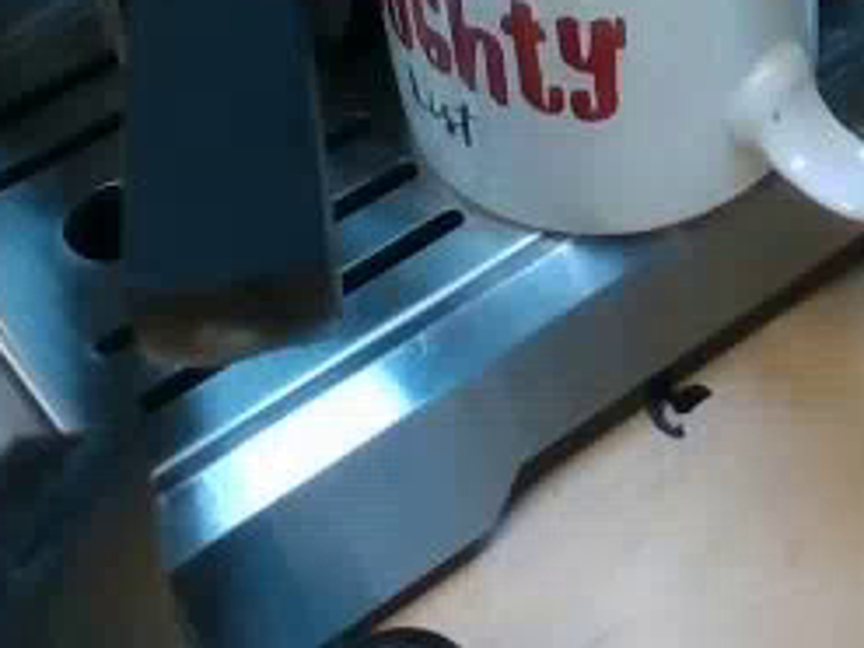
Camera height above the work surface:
35 cm.
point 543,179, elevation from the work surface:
7 cm.
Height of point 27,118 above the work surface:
6 cm.
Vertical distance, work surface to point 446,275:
5 cm.
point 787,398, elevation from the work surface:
0 cm.
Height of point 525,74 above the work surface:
10 cm.
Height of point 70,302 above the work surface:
6 cm.
